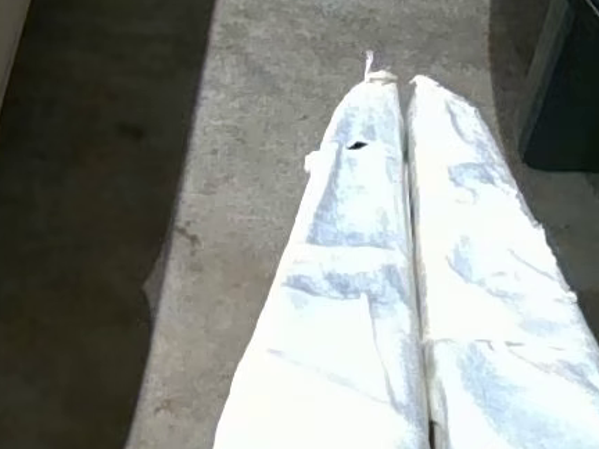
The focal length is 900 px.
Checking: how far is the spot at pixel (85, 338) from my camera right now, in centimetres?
71.7 cm

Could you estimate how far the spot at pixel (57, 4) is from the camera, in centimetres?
83.8 cm

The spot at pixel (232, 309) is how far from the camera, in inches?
29.0 in

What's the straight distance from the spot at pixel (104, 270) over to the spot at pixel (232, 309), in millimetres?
109 mm

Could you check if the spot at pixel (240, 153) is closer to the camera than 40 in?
yes

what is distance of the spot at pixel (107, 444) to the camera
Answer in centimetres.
68.7 cm

